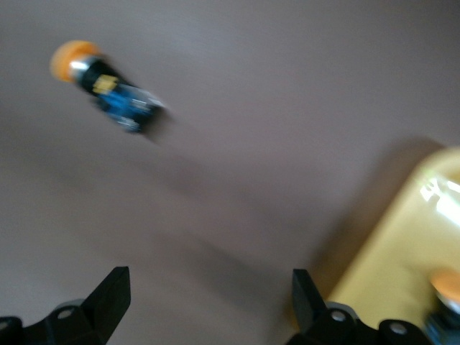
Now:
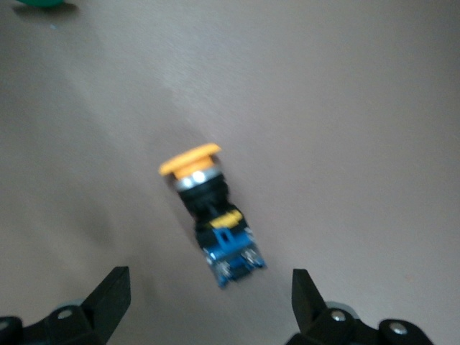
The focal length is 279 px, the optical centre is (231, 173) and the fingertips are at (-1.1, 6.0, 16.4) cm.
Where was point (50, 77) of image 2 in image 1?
out of view
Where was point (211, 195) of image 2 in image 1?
[96, 74]
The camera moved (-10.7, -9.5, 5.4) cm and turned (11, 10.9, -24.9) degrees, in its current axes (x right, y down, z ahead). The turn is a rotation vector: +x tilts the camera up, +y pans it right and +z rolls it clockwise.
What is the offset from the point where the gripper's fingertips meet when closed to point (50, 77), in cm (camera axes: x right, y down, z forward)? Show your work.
Match in image 1: out of view, so can't triangulate
Depth by eye: about 17.1 cm
Right of the camera: about -11.2 cm
Down from the camera: about -6.0 cm
Offset = (right, down, depth) - fingertips = (-11.2, -6.0, 17.1) - (-1.1, 6.0, 16.4) = (-10.1, -12.0, 0.7) cm
Would the fingertips close on that exact spot? no
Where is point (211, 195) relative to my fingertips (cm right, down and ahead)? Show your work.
Match in image 1: (96, 74)
Lens distortion: small
With the camera's turn undone = (96, 74) rotated by (-11, -10.9, 24.9) degrees = (84, 64)
Disparity in y = 64 - 195 = -131 px
Pixels from centre = 64 - 173 = -109 px
Depth = (focal length * move down - pixels from centre * move ahead) / disparity = (279 * (-9.5) - (-109) * 5.4) / (-131) = (-2650.5 - (-588.6)) / (-131) = -2061.9 / (-131) = 15.7 cm
Right of the camera = (x - centre x) * depth / focal length = (211 - 231) * 15.7 / 279 = -1.1 cm
Down from the camera = (y - centre y) * depth / focal length = (195 - 173) * 15.7 / 279 = 1.2 cm
Offset = (right, down, depth) - fingertips = (-1.1, 1.2, 15.7) - (-1.1, 6.0, 16.4) = (0.0, -4.8, -0.7) cm
Would the fingertips close on that exact spot? no
